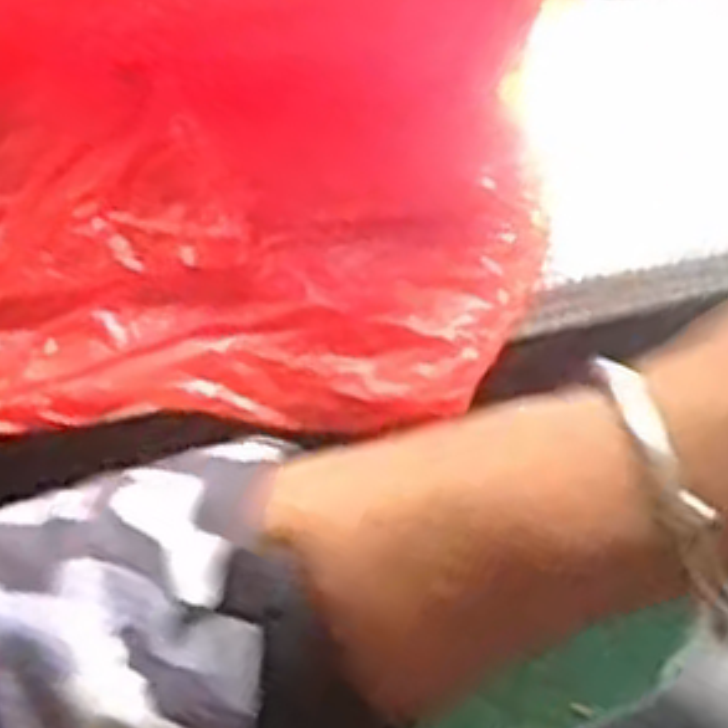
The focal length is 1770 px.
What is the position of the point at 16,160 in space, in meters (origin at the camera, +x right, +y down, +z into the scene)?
(-0.118, -0.069, 0.595)

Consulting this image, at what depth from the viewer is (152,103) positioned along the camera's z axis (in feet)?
1.886

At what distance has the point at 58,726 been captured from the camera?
29.6 cm

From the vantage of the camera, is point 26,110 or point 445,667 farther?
point 26,110

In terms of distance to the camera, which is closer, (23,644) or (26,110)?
(23,644)

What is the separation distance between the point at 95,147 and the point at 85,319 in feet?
0.196

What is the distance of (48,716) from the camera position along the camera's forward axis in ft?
0.973

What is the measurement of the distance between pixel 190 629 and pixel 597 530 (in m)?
0.072

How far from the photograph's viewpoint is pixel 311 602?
0.311m

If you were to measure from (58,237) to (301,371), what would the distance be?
92 mm

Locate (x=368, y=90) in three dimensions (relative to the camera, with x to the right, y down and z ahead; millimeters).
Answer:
(2, -89, 575)

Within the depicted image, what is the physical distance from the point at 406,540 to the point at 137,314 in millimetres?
272

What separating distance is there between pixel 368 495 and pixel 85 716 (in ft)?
0.204

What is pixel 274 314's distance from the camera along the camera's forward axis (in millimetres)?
562

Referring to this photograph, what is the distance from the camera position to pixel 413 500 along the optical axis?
0.311 m

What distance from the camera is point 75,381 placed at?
558mm

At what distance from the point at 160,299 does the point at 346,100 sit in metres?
0.089

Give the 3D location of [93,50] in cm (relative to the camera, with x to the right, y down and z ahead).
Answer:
(-8.9, -10.3, 57.9)

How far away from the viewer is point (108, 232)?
56.5 cm

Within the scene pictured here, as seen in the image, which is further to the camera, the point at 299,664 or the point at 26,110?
the point at 26,110

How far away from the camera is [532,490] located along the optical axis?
0.310 m
